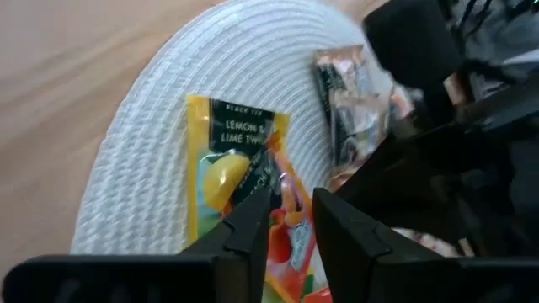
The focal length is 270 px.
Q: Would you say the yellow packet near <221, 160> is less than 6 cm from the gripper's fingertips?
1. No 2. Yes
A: 2
